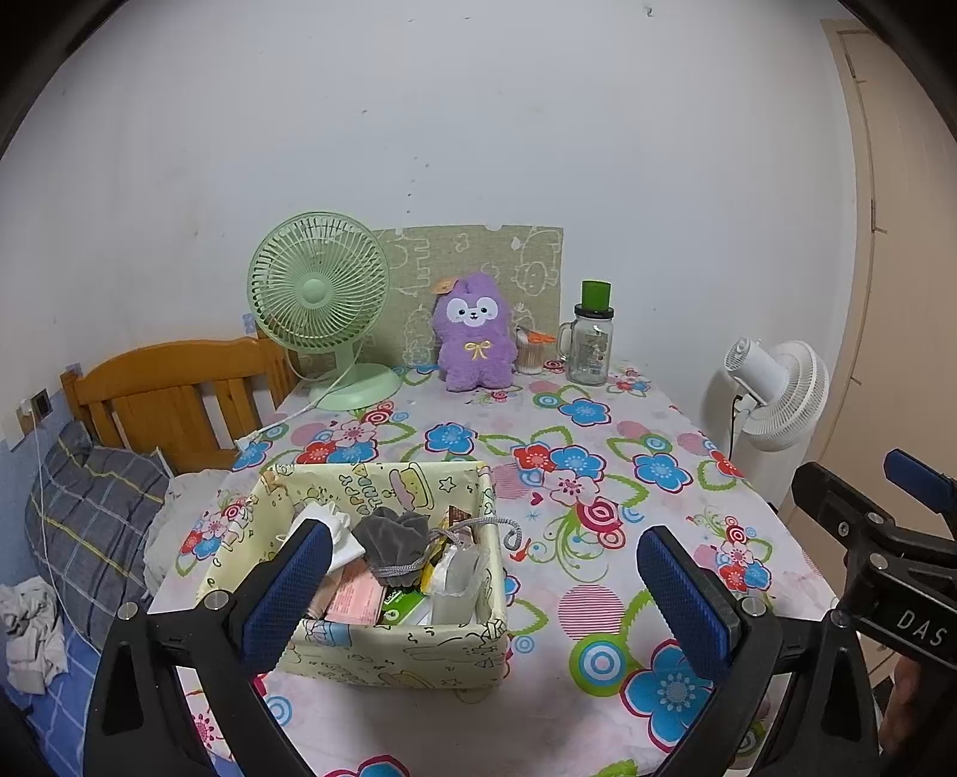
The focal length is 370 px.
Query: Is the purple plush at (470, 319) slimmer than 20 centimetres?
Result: Yes
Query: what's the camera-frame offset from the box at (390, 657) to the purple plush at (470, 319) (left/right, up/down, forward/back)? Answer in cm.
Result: Right by 3.3 centimetres, up by 30.8 centimetres, forward by 44.7 centimetres
